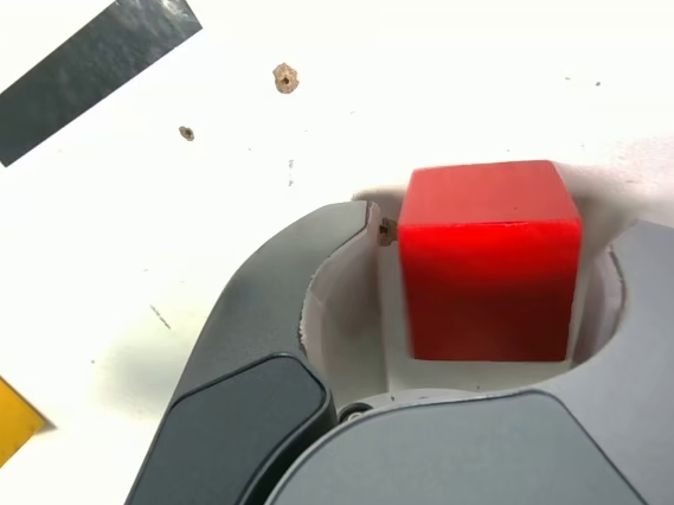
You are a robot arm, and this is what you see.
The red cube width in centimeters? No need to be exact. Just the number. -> 4
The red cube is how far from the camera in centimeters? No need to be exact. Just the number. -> 11
